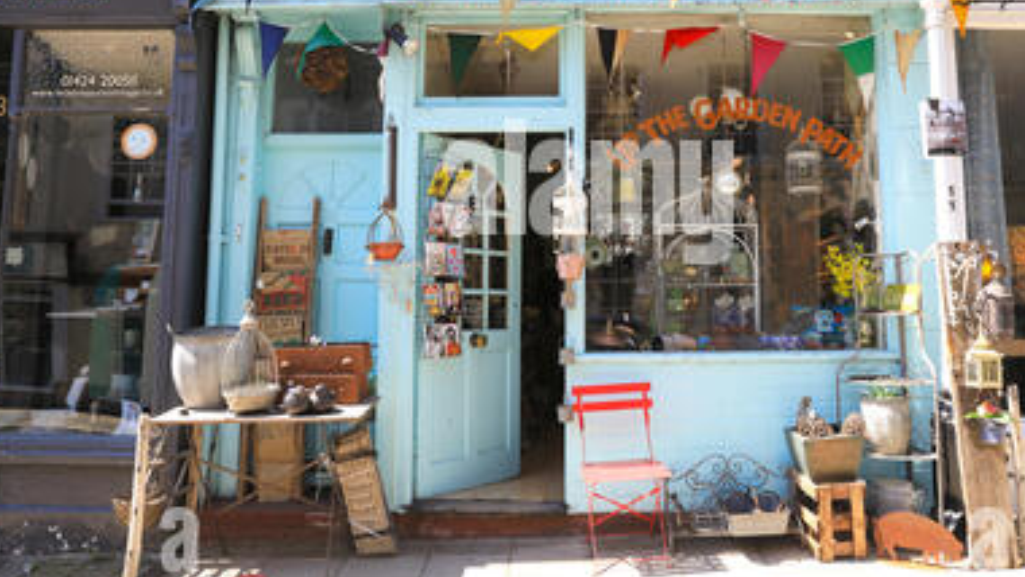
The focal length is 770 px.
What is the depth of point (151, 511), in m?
4.67
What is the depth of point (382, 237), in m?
5.20
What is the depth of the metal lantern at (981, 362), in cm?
454.7
